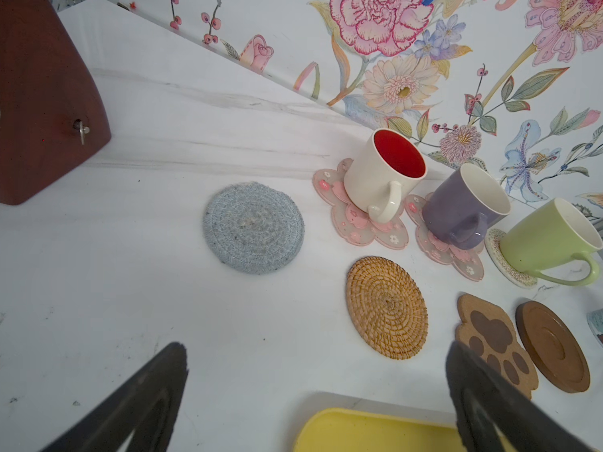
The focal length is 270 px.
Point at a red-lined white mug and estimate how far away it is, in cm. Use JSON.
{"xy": [388, 168], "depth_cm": 31.4}
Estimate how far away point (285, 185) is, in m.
0.346
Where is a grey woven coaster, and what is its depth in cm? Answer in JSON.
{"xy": [252, 218], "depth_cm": 29.0}
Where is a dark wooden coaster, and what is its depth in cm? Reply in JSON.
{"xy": [553, 348], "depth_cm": 37.1}
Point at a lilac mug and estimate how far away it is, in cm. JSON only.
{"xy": [468, 205], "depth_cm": 35.7}
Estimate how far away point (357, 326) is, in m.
0.272
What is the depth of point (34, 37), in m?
0.180
